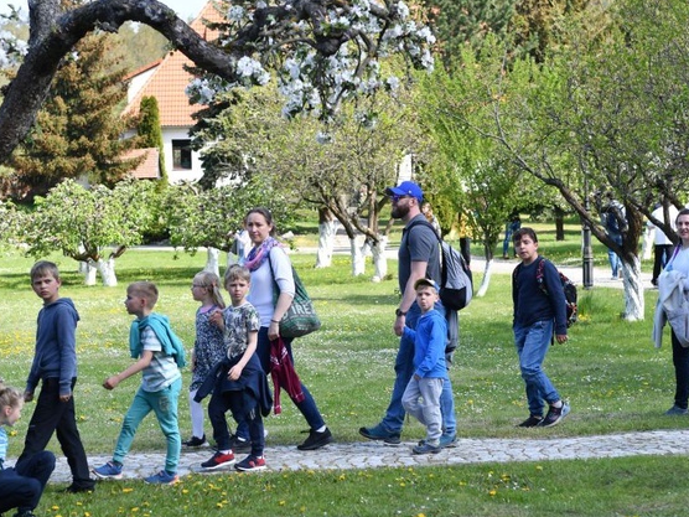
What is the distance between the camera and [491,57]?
103 ft

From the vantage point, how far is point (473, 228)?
99.0 ft

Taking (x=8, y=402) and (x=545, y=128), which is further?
(x=545, y=128)

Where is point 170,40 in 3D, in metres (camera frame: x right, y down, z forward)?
(-1.10, -1.38, 8.27)

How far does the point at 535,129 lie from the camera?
22.4 meters

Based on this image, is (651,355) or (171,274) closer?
(651,355)

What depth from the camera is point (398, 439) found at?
35.4 feet

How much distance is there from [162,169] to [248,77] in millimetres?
63326

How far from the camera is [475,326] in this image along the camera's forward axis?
77.6ft

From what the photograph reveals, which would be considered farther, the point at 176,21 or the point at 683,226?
the point at 683,226

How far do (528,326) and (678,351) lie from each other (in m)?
1.45

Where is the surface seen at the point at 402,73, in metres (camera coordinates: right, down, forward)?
(1.46, -4.68, 33.22)

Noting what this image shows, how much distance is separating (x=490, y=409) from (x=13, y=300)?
2155 centimetres

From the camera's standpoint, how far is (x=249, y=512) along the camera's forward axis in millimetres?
8314

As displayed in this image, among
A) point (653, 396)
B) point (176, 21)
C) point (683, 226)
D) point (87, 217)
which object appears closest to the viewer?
point (176, 21)

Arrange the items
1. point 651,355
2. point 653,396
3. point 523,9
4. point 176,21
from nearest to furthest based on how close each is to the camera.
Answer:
1. point 176,21
2. point 653,396
3. point 651,355
4. point 523,9

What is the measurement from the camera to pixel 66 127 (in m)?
61.5

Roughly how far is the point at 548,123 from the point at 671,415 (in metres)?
10.8

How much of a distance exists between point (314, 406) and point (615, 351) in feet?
30.8

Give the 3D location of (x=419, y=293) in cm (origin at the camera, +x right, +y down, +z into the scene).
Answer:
(59, 27, 1025)

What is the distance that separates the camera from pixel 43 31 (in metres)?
8.37

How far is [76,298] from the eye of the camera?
33.2 metres

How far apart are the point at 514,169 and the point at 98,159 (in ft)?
124
